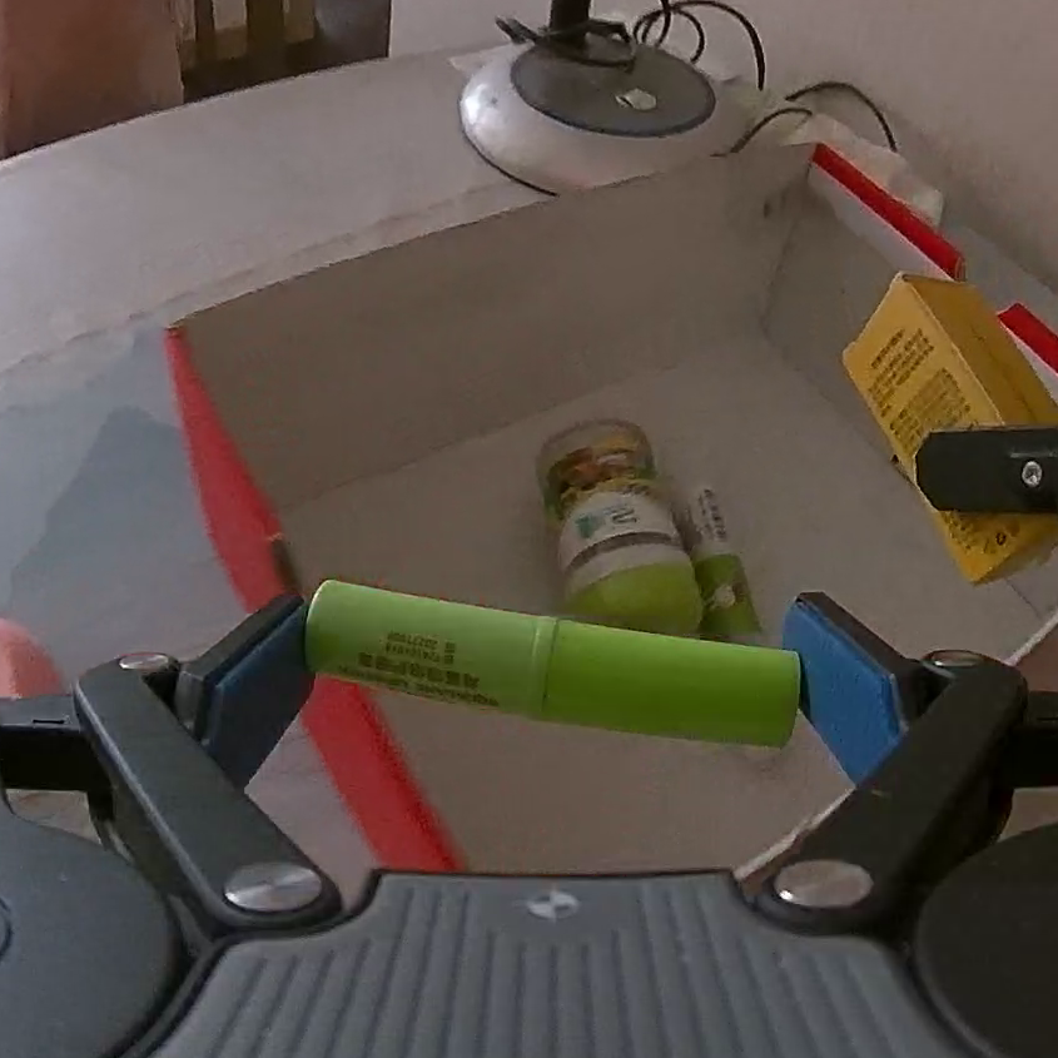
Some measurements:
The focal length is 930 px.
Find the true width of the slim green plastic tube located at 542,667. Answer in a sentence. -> A grasp on the slim green plastic tube located at 542,667 requires a jaw opening of about 14mm.
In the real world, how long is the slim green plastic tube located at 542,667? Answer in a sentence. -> In real life, the slim green plastic tube located at 542,667 is about 70mm long.
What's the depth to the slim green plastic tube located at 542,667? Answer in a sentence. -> In camera coordinates, the slim green plastic tube located at 542,667 has a depth of 124mm.
